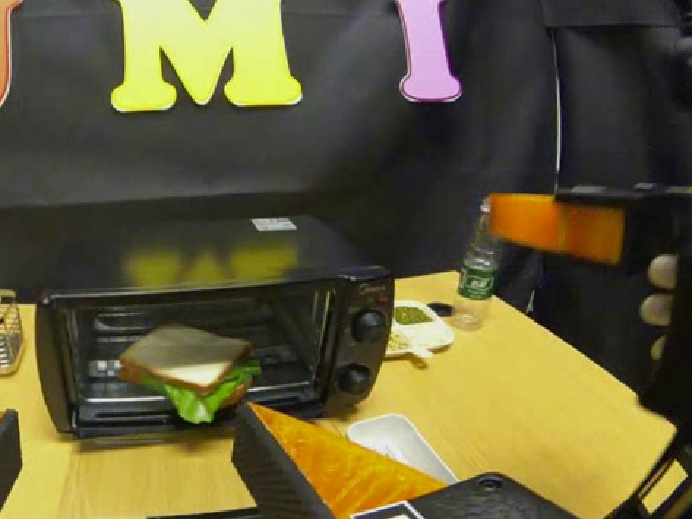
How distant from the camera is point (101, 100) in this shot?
619 millimetres

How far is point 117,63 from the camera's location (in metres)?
0.61

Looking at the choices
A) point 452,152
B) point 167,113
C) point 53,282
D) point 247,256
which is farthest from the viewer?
point 452,152

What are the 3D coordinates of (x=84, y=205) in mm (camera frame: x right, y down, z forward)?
(-410, -97, 648)

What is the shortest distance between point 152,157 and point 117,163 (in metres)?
0.06

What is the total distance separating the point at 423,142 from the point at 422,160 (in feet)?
0.13

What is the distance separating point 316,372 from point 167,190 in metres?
0.44

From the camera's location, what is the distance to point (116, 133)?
64.4 cm

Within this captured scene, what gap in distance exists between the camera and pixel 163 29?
633mm

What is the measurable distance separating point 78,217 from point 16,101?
0.797 feet

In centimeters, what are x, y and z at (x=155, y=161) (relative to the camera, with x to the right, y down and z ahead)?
(-29.9, -18.0, 68.6)

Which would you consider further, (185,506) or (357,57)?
(357,57)

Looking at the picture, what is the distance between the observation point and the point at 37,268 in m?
0.65

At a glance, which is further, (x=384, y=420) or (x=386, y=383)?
(x=386, y=383)

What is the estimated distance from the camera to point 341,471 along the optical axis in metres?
0.11

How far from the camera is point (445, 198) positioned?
966 millimetres

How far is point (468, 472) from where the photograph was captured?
41.8 centimetres

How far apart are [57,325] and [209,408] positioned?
0.16 m

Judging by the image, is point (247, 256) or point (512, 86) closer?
point (247, 256)

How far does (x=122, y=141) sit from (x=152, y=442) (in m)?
0.52

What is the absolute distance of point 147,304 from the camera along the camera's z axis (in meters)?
0.34

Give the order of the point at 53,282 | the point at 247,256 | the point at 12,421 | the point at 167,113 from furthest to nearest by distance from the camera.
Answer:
the point at 167,113
the point at 247,256
the point at 53,282
the point at 12,421

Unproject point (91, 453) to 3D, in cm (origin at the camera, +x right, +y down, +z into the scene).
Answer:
(-21.9, 22.2, 36.6)
